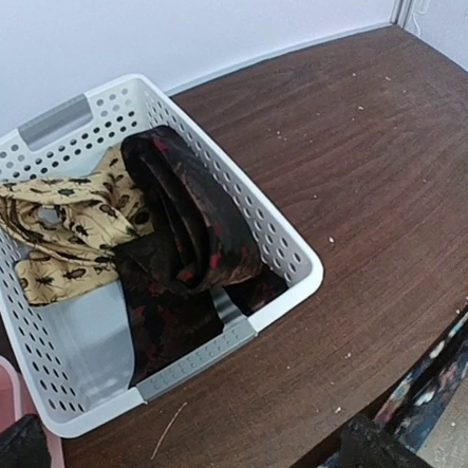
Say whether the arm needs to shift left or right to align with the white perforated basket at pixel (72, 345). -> Left
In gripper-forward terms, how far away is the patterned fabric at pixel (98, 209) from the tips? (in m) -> 0.213 m
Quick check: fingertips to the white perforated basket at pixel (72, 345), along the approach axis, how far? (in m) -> 0.176 m
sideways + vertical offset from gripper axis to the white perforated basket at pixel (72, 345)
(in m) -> 0.109 m left / 0.109 m down
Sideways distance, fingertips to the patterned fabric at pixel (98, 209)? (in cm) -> 8.0 cm left
